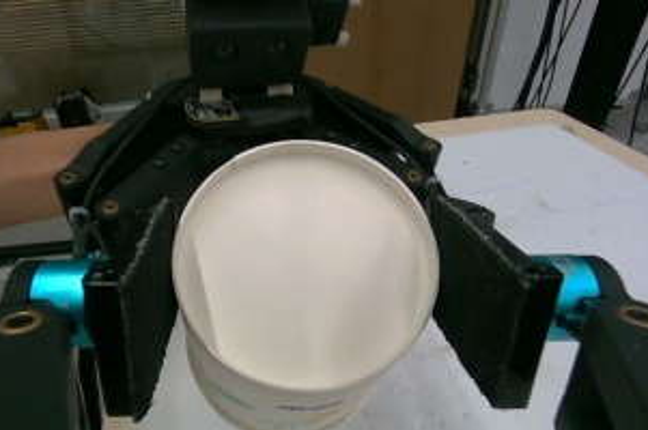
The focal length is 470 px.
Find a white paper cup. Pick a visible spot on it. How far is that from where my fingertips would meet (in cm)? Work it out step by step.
Where the fingertips would meet: at (301, 284), depth ~ 11.2 cm
White paper cup: at (306, 256), depth ~ 9.3 cm
Forward = object depth - fingertip depth = 9.3 - 11.2 = -1.9 cm
Right of the fingertips ~ 0.0 cm
Down from the fingertips ~ -0.7 cm
Straight-line distance = sqrt(forward**2 + right**2 + down**2) = sqrt((-1.9)**2 + 0.0**2 + (-0.7)**2) = 2.0 cm
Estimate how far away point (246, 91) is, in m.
0.187
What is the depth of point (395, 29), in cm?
175.3
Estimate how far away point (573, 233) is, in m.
0.399
